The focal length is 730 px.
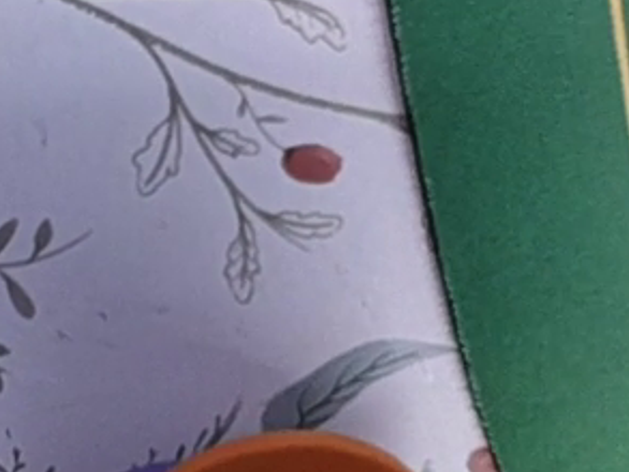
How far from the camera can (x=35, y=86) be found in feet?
0.299

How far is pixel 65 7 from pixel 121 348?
4.9 centimetres

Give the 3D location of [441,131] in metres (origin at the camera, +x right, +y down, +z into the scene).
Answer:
(0.018, -0.014, 0.100)

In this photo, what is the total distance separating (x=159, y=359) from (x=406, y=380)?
0.037 m

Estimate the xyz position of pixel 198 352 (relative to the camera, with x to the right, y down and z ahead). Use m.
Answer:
(-0.017, 0.017, 0.104)

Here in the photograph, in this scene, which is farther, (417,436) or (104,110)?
(417,436)

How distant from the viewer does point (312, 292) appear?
4.12 inches

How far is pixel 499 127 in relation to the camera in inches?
4.00

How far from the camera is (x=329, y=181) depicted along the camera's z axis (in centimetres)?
10.1

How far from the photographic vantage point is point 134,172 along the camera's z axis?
0.096m

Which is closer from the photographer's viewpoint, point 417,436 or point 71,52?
point 71,52

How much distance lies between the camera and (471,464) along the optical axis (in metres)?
0.117

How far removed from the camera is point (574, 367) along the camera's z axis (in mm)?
114

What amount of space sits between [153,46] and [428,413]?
2.71 inches

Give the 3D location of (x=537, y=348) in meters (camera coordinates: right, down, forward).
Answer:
(0.035, 0.018, 0.112)

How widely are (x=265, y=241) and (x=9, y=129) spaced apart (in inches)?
1.51

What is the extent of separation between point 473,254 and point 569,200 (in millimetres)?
17

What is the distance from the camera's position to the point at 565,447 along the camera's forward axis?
4.63 inches

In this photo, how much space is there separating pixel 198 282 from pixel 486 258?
4.2 centimetres

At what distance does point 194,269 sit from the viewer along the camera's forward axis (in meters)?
0.101
